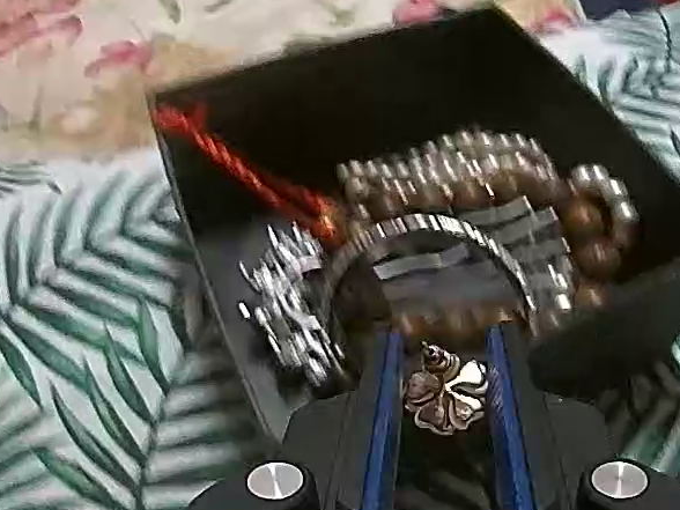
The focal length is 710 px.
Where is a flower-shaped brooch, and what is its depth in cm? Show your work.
Location: (445, 390)
Endpoints: (432, 432), (459, 355)
Size in the image = √((459 - 432)² + (432 - 355)²) = 82 px
Physical size ≈ 1.5 cm
Distance = focal length × physical size / size in the image = 710 × 1.5 / 82 = 13.0 cm
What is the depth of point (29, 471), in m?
0.171
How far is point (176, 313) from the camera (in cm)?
21.8
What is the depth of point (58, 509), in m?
0.164
